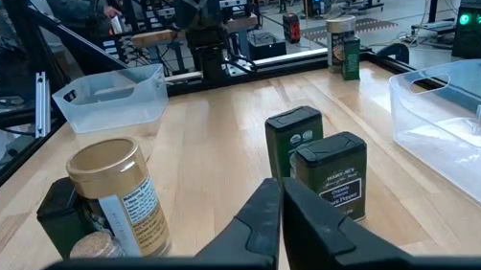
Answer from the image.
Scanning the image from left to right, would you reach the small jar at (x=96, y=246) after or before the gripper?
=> before
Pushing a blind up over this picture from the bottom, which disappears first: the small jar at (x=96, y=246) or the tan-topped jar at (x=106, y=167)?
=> the small jar
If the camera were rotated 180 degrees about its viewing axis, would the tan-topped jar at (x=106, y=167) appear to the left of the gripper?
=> no
